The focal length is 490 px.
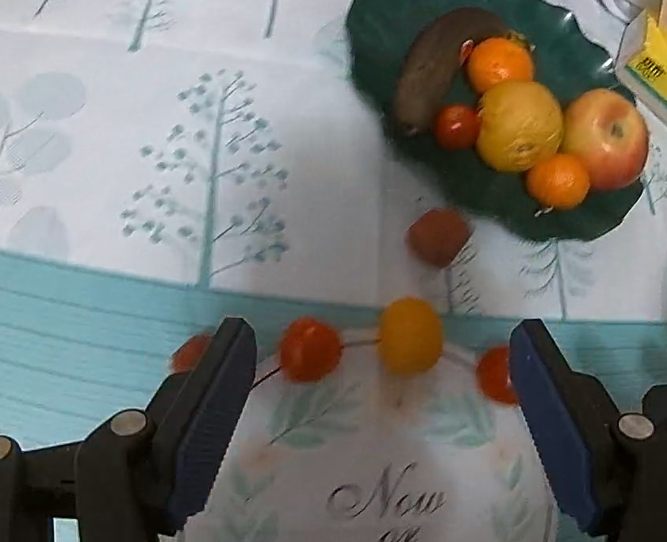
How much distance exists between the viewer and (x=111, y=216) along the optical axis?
22.5 centimetres

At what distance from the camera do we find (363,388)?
0.234 meters

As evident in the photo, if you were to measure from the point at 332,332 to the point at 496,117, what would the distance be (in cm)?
14.8

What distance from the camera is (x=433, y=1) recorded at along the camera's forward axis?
31.8 centimetres

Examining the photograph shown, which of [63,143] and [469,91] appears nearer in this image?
[63,143]

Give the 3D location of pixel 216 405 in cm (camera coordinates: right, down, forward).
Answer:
(-2.4, 2.7, 9.4)

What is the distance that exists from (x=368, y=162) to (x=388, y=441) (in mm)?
152

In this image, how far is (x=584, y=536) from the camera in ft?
0.774

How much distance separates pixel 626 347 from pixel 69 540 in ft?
1.117

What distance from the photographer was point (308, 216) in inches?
9.97

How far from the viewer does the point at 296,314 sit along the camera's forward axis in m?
0.236

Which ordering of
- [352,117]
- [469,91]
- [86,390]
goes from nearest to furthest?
[86,390]
[352,117]
[469,91]

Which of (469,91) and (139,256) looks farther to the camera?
(469,91)

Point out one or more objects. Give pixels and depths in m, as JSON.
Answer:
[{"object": "small red fruit", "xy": [493, 374], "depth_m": 0.233}]

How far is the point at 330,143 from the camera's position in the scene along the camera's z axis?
0.883 ft

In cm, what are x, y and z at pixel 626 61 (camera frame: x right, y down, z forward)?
(26.6, -18.4, 35.5)

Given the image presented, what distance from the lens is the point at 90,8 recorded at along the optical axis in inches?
9.98

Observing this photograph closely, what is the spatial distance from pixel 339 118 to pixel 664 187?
288 millimetres
